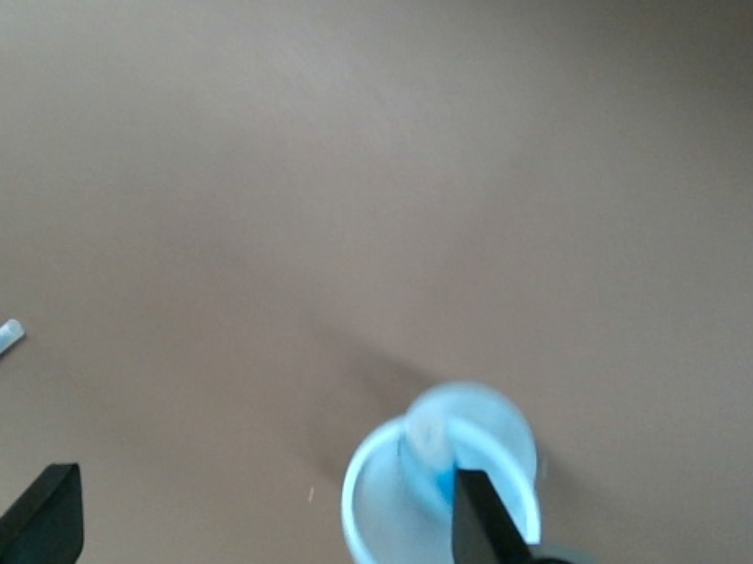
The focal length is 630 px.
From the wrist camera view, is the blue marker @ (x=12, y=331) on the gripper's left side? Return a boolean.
True
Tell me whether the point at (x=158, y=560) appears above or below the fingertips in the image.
Below
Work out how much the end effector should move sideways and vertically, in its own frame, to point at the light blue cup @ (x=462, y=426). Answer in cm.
right 8, down 3
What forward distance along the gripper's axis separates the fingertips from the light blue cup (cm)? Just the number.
12
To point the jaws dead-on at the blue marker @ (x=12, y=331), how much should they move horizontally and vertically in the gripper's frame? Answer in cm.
left 22, down 4
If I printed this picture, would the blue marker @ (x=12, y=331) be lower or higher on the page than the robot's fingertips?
Higher
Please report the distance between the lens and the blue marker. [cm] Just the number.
49
